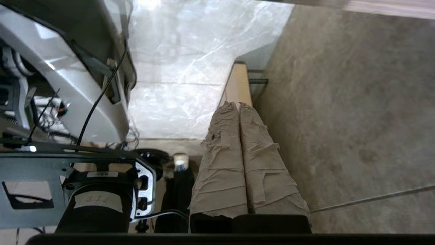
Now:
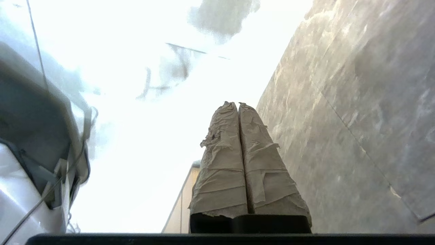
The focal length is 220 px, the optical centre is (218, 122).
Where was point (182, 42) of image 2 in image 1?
out of view
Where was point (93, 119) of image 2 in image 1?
[129, 13]
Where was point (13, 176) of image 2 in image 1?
[74, 68]
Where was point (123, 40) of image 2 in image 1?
out of view
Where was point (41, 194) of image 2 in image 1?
[102, 86]
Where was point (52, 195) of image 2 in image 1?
[111, 88]
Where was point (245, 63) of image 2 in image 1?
out of view
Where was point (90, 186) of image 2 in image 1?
[140, 89]
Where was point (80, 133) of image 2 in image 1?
[120, 31]
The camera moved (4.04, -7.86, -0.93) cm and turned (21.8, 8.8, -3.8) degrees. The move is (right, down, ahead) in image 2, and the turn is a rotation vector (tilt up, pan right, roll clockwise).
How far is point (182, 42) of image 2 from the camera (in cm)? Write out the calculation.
In image 1: out of view, so can't triangulate
Estimated depth ≈ 53.6 cm
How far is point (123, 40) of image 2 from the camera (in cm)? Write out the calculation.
In image 1: out of view, so can't triangulate
Estimated depth ≈ 52.2 cm
